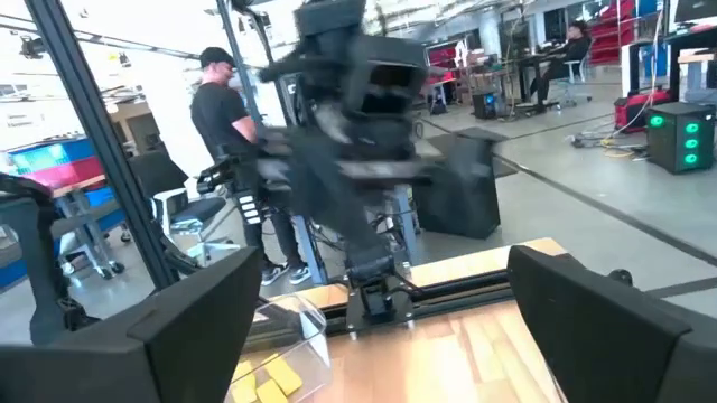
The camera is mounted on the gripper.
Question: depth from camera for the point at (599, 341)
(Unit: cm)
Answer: 7 centimetres

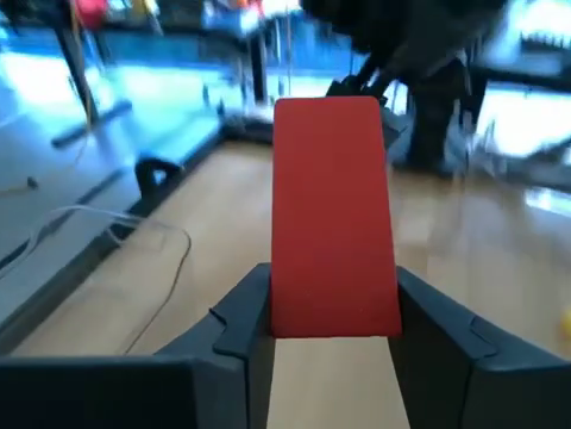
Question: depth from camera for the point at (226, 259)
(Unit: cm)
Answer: 48 centimetres

